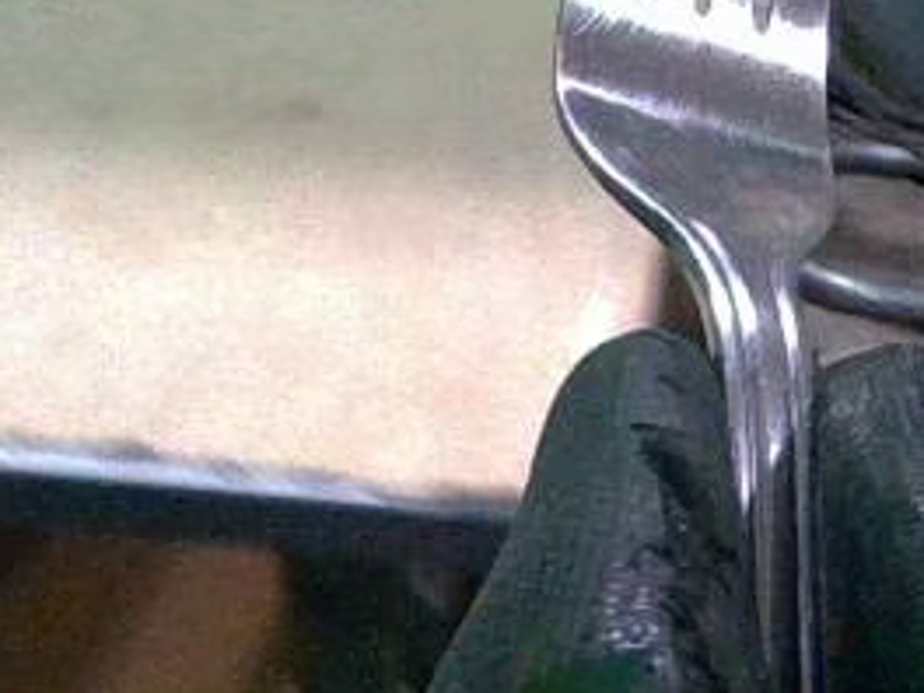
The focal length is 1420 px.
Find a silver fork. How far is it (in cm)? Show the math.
Pixel: (694, 85)
Opposite edges: (594, 168), (832, 178)
Span in the image = sqrt((832 - 594)**2 + (178 - 168)**2) = 238 px
Real span ~ 2.1 cm
Depth = focal length * real span / span in the image = 1420 * 2.1 / 238 = 12.5 cm
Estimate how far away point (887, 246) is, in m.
0.88
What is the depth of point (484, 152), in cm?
42.2
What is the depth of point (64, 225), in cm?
37.4
